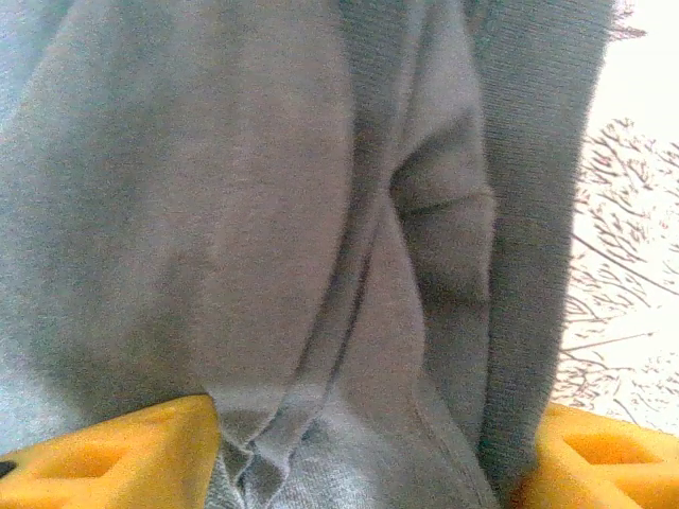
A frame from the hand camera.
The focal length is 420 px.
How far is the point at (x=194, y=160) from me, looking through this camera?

About 8.8 cm from the camera.

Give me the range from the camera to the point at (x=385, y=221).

I'd say 8.7 cm.

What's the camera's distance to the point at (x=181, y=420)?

About 7.7 cm.

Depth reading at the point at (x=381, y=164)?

Close to 8.5 cm.

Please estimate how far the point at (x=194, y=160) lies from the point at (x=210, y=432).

That's roughly 5.8 cm.

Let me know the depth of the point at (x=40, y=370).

9.3 cm or so.

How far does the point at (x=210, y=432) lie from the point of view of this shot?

8.7 cm, roughly.

